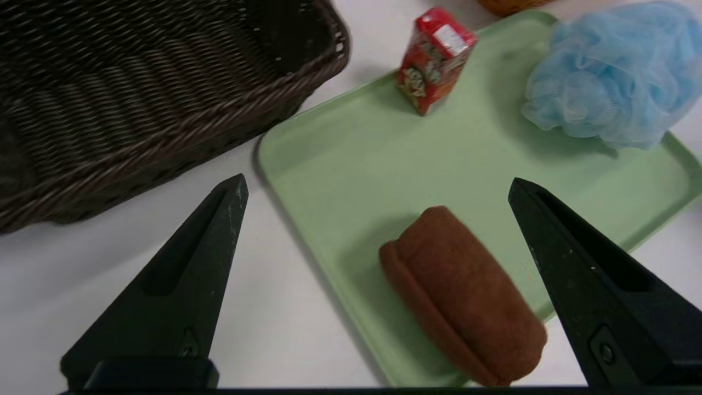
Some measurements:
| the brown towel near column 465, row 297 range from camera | 9.4 inches. |
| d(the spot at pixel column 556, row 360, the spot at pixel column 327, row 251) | 8.3 inches. |
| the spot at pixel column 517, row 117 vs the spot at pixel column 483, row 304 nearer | The spot at pixel column 483, row 304. |
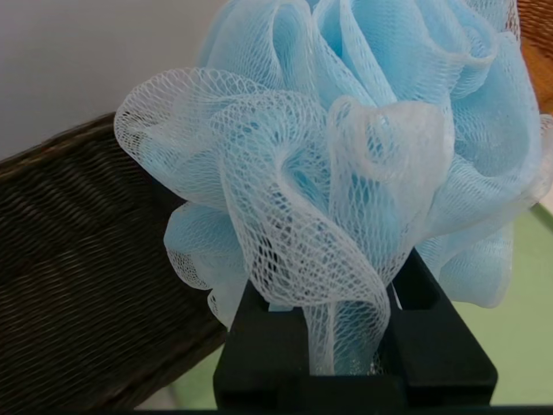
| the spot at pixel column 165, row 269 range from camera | 13.8 inches. |
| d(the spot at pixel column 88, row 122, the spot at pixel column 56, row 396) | 8.7 inches. |
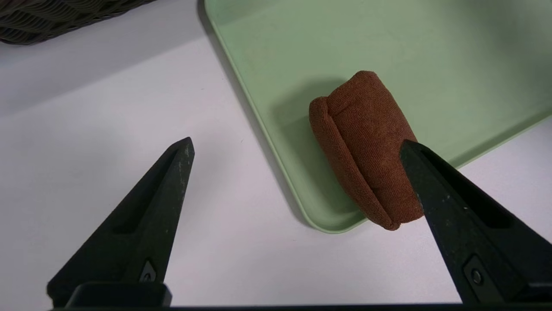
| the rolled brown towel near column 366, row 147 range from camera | 8.5 inches. |
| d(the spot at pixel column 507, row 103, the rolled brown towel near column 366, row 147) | 8.5 inches. |
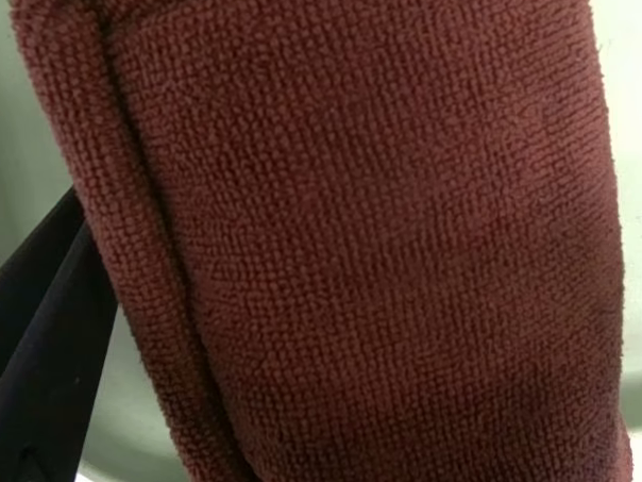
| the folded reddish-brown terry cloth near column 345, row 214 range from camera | 3.2 inches. |
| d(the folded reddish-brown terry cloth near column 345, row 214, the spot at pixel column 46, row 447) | 1.8 inches. |
